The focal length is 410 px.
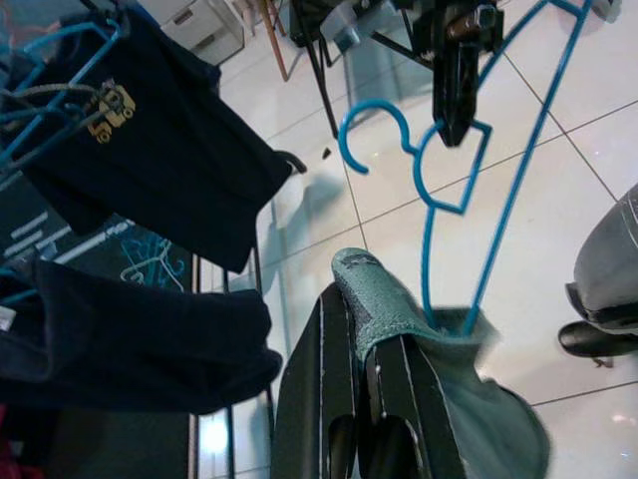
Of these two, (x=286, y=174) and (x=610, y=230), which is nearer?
(x=610, y=230)

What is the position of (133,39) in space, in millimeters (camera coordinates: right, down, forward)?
(-338, -354, 713)

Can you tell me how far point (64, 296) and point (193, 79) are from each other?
1.900ft

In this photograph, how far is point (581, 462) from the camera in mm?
692

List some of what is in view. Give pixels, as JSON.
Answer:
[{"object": "hanger", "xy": [520, 170]}]

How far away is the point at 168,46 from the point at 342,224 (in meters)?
0.679

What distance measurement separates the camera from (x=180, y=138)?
0.856 metres

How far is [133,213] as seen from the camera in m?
0.801

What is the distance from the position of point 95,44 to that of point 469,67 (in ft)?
2.226

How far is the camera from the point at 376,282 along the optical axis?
0.093 metres

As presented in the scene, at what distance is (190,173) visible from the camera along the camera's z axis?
2.882 ft

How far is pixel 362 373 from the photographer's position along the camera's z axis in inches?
2.96

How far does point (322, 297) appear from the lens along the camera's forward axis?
9.3 cm

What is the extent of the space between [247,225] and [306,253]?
1.011 ft

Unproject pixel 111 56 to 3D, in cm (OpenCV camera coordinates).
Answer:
(-37.2, -31.9, 70.4)

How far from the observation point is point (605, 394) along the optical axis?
719 mm

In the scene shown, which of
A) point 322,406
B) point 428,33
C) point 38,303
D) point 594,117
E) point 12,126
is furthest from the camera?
point 594,117

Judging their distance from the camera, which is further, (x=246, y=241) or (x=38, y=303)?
(x=246, y=241)
